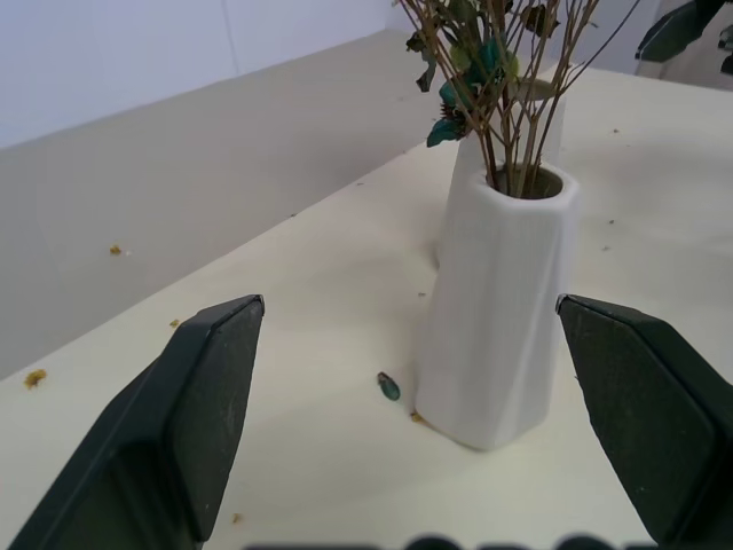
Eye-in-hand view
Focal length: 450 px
Is the distance from the camera to pixel 119,330 greater than the distance to pixel 682,423?
1. Yes
2. No
Answer:
1
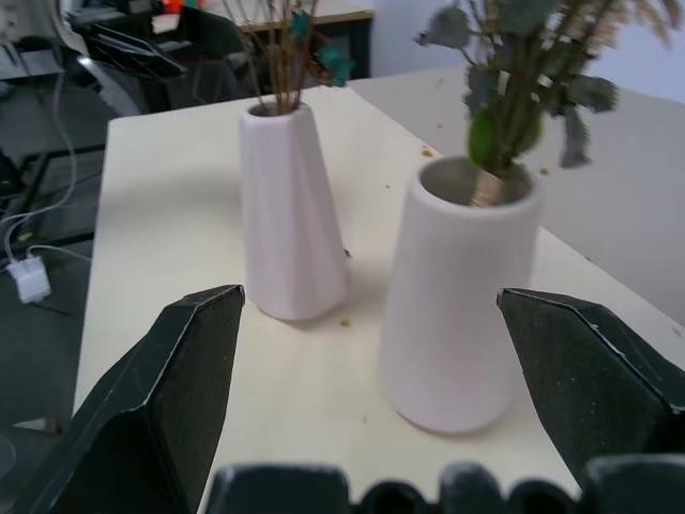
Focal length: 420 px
Is the distance from the camera to pixel 584,94 greater than the distance to pixel 519,297?
1. Yes
2. No
Answer:
1
